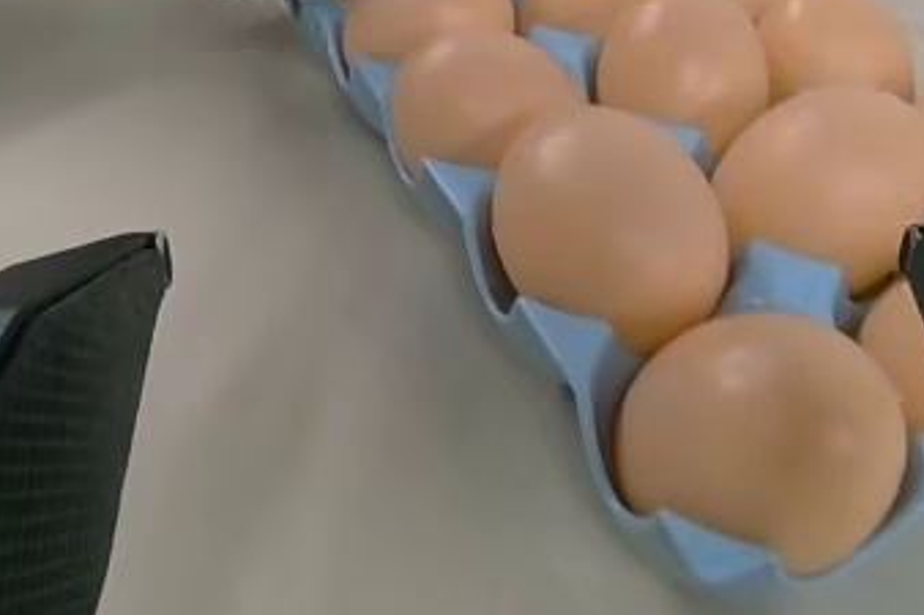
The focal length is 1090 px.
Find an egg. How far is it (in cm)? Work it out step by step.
Position in the image: (761, 430)
Opposite edges: (634, 380), (901, 485)
Apparent span = sqrt((901 - 634)**2 + (485 - 380)**2) = 287 px
Physical span ~ 4.3 cm
Depth = focal length * physical span / apparent span = 1090 * 4.3 / 287 = 16.3 cm
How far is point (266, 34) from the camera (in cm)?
34.9
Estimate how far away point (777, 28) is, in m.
0.278
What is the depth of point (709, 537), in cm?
15.8
